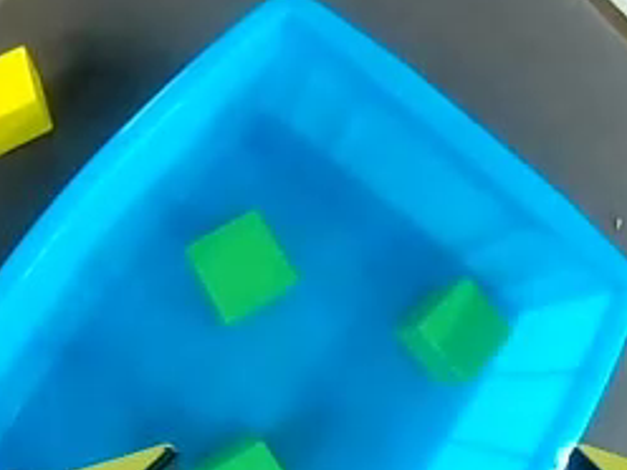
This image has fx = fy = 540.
Q: Would a gripper entering from the left border of the photo reach the yellow cube @ (8, 109) sooner than one entering from the right border?
[A] no
[B] yes
A: [B]
Q: To separate the yellow cube @ (8, 109) from the green cube @ (243, 271) by inserting the gripper between them, on which side of the green cube @ (243, 271) does it enter in the image, left or right?
[A] left
[B] right
A: [A]
